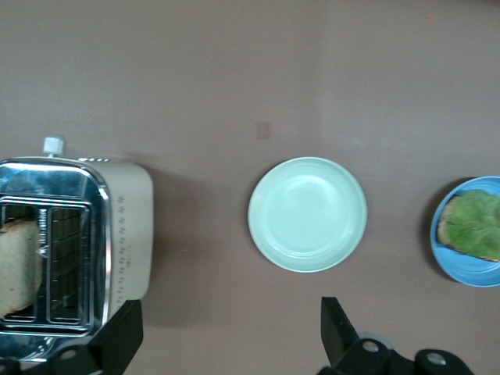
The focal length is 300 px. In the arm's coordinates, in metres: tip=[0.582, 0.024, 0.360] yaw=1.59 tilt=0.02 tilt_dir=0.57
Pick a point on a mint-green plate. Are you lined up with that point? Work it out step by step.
Mint-green plate: at (308, 203)
Going straight down, the gripper lands at: (244, 203)
Gap right in the picture ≈ 0.111 m
Gap up in the picture ≈ -0.001 m
Picture right, in the arm's axes = (cos(yaw), sin(yaw)) = (cos(1.59), sin(1.59)) = (-0.019, 1.000)
Picture up, in the arm's axes = (-sin(yaw), cos(yaw)) = (-1.000, -0.019)
Move = gap right · picture right + gap up · picture up = 0.111 · (-0.019, 1.000) + (-0.001) · (-1.000, -0.019) = (-0.001, 0.111) m
Goal = tip + move = (0.582, 0.024) + (-0.001, 0.111) = (0.581, 0.135) m
Length of the move = √((-0.001)² + 0.111²) = 0.111 m
Lined up (within 0.02 m)? 0.111 ≥ 0.02, so no
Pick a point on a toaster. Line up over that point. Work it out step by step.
Toaster: at (87, 206)
Going straight down, the gripper lands at: (244, 203)
Gap right in the picture ≈ -0.177 m
Gap up in the picture ≈ 0.028 m
Picture right, in the arm's axes = (cos(yaw), sin(yaw)) = (cos(1.59), sin(1.59)) = (-0.019, 1.000)
Picture up, in the arm's axes = (-sin(yaw), cos(yaw)) = (-1.000, -0.019)
Move = gap right · picture right + gap up · picture up = -0.177 · (-0.019, 1.000) + 0.028 · (-1.000, -0.019) = (-0.025, -0.178) m
Goal = tip + move = (0.582, 0.024) + (-0.025, -0.178) = (0.557, -0.154) m
Length of the move = √((-0.025)² + (-0.178)²) = 0.180 m
Lined up before the move (within 0.02 m)? 0.180 ≥ 0.02, so no
